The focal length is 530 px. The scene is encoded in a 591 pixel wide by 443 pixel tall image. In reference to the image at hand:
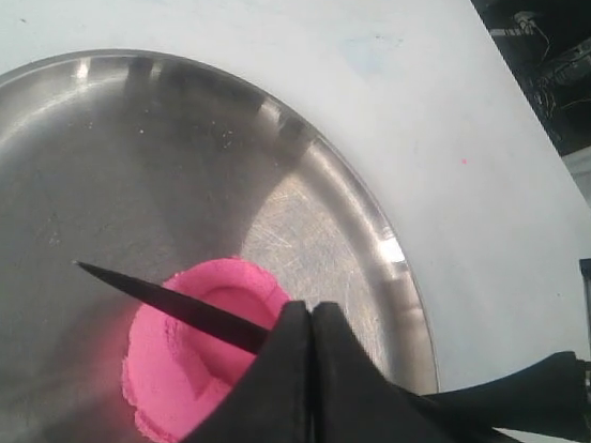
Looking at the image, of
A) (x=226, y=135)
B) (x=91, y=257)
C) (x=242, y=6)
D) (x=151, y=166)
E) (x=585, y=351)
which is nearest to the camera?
(x=91, y=257)

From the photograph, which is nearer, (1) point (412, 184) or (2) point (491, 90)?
(1) point (412, 184)

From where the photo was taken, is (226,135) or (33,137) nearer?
(33,137)

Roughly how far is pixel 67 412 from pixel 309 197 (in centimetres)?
16.4

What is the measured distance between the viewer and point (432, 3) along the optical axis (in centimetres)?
55.4

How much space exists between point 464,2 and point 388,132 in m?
0.332

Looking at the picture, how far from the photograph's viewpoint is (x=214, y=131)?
27.4cm

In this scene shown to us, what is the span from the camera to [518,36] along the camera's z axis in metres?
3.063

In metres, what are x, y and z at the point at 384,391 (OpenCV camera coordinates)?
(0.013, 0.025, 0.081)

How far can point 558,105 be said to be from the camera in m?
3.010

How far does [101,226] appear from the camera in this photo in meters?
0.214

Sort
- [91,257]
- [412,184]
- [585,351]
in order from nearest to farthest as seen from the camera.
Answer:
[91,257], [412,184], [585,351]

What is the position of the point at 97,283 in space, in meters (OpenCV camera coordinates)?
(-0.076, 0.023, 0.205)

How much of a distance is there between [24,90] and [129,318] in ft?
0.318

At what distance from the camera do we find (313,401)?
9.3 centimetres

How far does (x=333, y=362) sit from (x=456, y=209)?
0.344 meters

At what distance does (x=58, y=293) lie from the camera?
0.637 ft

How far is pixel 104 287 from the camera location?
0.207 metres

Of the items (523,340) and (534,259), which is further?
(534,259)

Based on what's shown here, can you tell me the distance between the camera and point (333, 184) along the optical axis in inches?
12.15

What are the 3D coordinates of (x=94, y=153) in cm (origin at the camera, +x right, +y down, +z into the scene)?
(-8.5, -2.9, 22.5)

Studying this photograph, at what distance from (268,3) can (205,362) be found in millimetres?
260

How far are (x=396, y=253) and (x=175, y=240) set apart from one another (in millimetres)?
137
